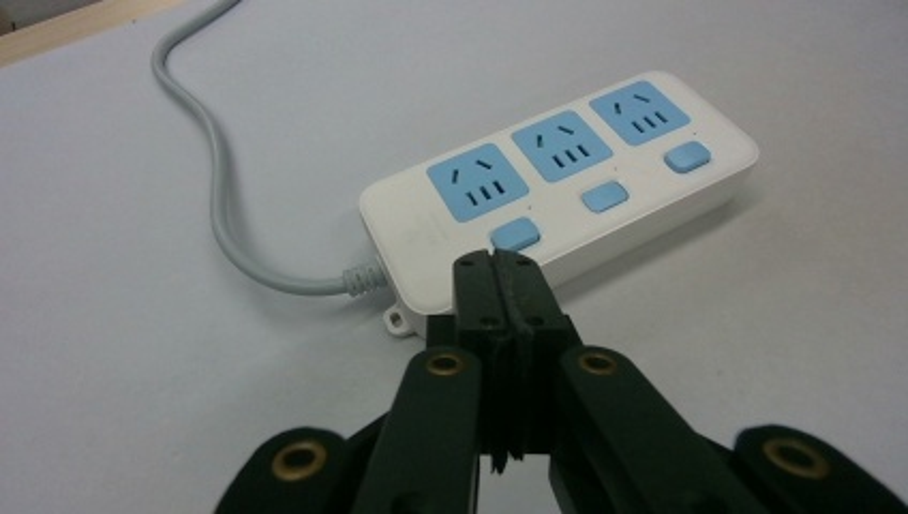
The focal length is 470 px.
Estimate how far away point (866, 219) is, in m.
0.213
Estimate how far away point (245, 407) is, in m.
0.186
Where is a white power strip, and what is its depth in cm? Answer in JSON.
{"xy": [587, 178], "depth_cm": 19.6}
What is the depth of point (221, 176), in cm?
24.0
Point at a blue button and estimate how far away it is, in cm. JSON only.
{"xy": [688, 155], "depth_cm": 19.7}
